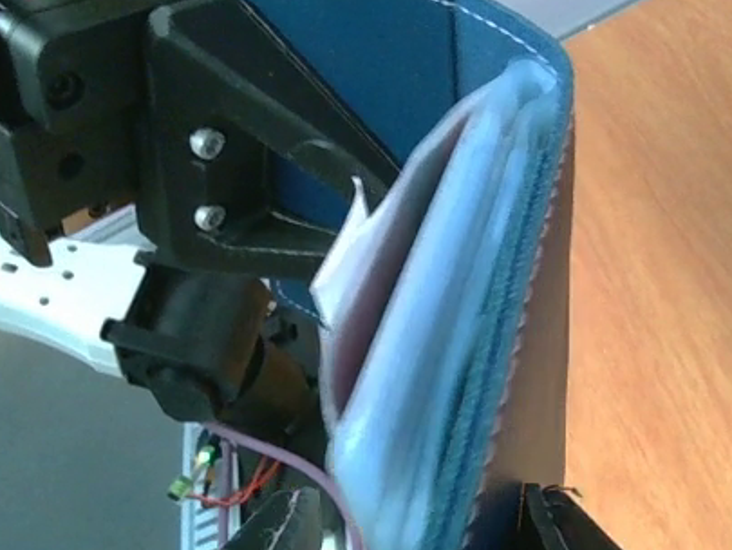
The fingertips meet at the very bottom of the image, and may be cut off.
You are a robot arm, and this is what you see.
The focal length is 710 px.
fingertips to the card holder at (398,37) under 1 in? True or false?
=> False
